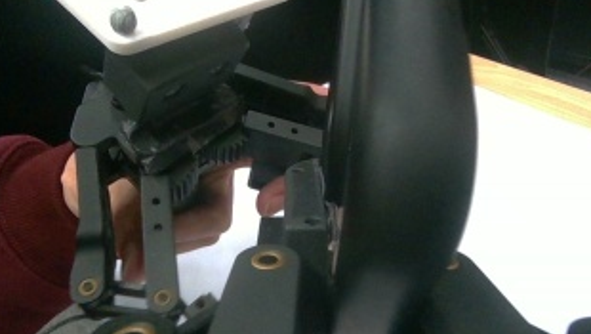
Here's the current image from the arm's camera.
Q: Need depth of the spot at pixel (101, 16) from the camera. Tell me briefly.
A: Its depth is about 12.1 cm.
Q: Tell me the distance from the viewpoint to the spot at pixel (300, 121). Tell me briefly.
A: That's 18.4 cm.
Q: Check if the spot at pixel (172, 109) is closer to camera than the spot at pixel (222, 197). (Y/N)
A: Y.
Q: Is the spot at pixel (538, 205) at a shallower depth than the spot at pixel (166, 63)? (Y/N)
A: N.
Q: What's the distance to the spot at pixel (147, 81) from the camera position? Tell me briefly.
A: It's about 14.1 cm away.
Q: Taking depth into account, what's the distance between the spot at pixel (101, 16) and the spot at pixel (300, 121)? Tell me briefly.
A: My estimate is 9.0 cm.
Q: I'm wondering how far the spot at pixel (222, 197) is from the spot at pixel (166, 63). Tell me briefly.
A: I get 8.3 cm.
